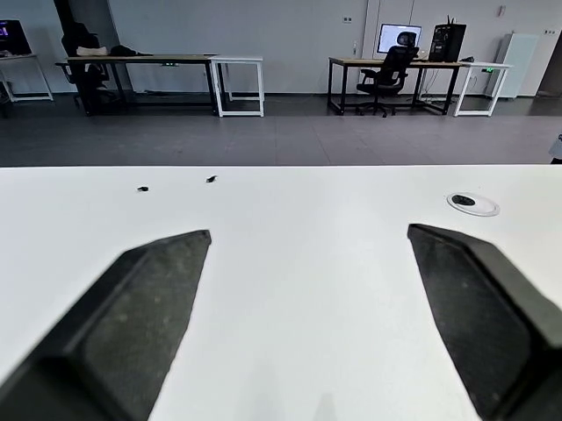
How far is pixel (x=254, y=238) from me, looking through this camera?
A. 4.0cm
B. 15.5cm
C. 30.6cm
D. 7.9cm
C. 30.6cm
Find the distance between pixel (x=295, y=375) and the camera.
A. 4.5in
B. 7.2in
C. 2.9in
B. 7.2in
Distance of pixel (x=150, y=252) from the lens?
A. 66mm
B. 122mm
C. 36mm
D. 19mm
A. 66mm
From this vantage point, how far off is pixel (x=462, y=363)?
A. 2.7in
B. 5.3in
A. 2.7in
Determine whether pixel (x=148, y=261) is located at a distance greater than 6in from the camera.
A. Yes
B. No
B. No
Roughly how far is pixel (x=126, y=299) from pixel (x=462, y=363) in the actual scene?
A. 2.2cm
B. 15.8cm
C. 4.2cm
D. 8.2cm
D. 8.2cm
